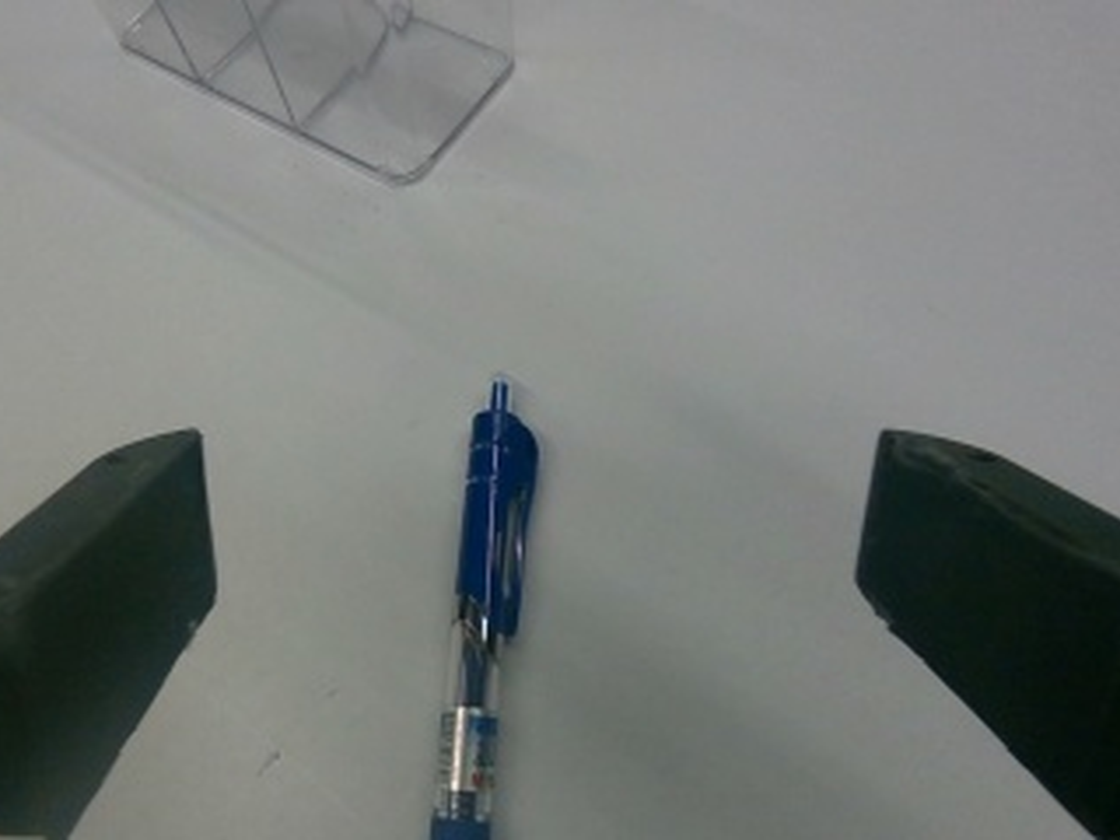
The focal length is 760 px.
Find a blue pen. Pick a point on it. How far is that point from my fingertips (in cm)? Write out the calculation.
Where the fingertips would meet: at (524, 463), depth ≈ 11.2 cm
Blue pen: at (505, 446), depth ≈ 17.6 cm
Forward = object depth - fingertip depth = 17.6 - 11.2 = 6.4 cm
Right of the fingertips ≈ 0.1 cm
Down from the fingertips ≈ 0.0 cm
Straight-line distance = √(forward² + right² + down²) = √(6.4² + 0.1² + 0.0²) = 6.4 cm
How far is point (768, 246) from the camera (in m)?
0.198
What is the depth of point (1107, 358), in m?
0.177
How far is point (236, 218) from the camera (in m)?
0.220
